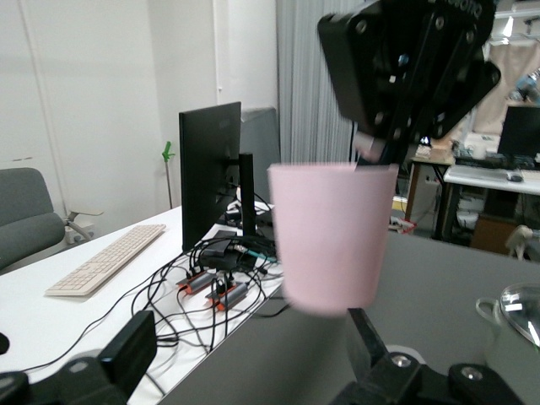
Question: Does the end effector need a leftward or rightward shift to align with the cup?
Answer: Looks like right.

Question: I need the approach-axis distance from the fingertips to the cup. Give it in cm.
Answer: Estimated 5.1 centimetres.

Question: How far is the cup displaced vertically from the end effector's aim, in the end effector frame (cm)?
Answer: Go 3.8 centimetres up.

